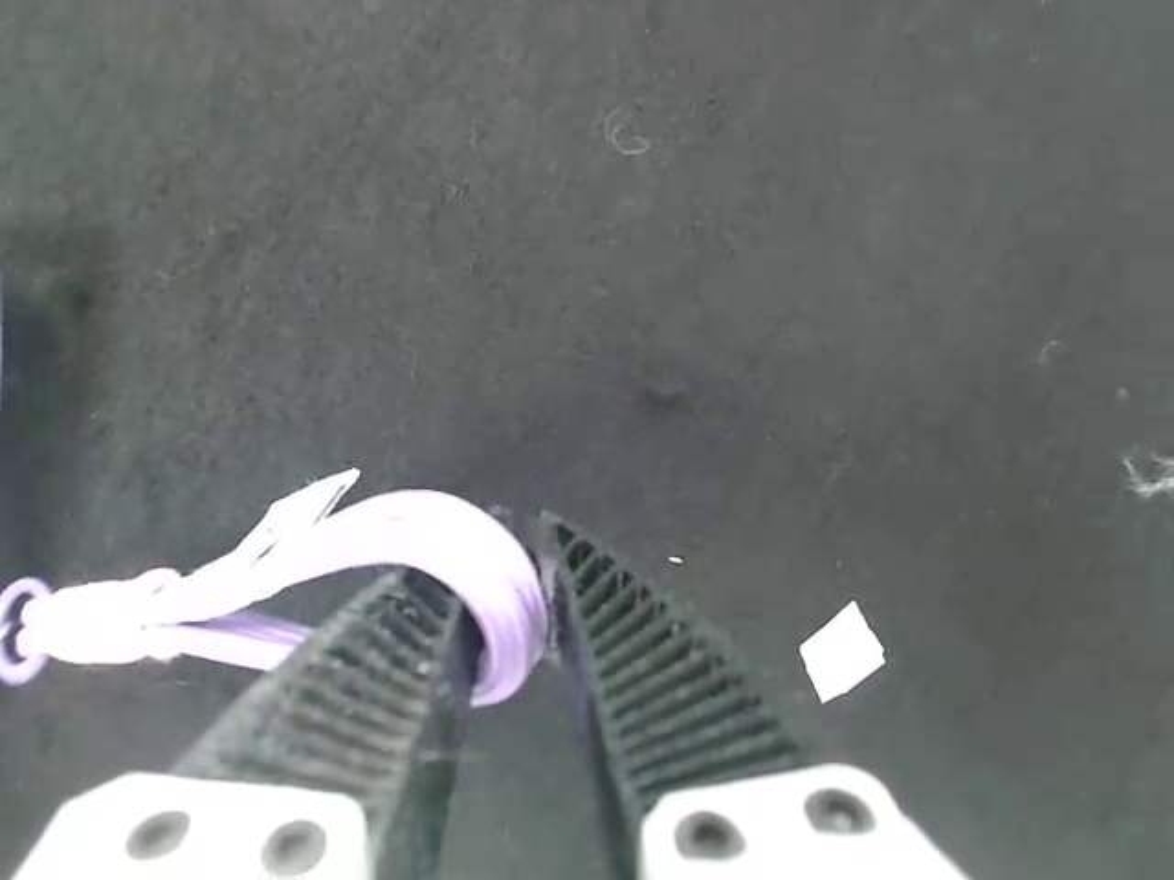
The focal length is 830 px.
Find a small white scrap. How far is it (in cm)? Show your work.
Location: (841, 655)
Edges: (807, 673), (872, 632)
Span in pixels = √((872 − 807)² + (673 − 632)²) = 77 px
Actual span ≈ 2.3 cm
Depth = focal length × actual span / span in pixels = 830 × 2.3 / 77 = 24.8 cm
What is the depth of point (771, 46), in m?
0.222
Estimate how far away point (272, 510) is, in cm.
21.9
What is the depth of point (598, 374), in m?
0.226
